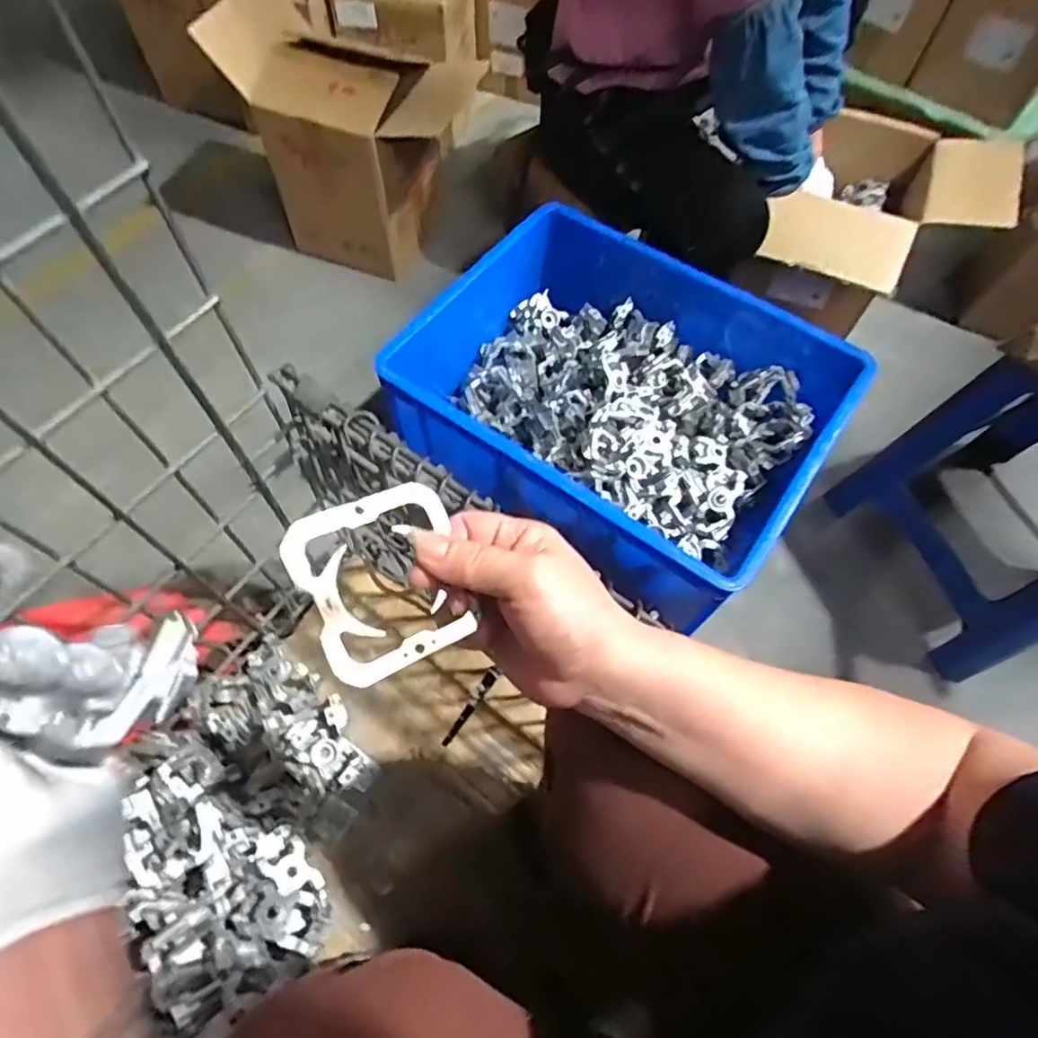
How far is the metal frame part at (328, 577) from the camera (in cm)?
27.9
